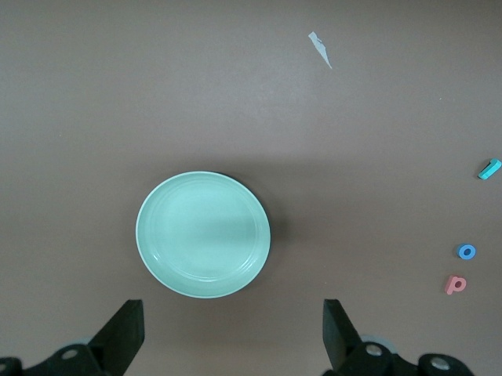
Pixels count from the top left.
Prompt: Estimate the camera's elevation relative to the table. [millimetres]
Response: It's 447 millimetres up.

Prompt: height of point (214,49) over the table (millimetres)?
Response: Its height is 0 millimetres.

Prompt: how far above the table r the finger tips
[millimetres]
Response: I'd estimate 300 millimetres.

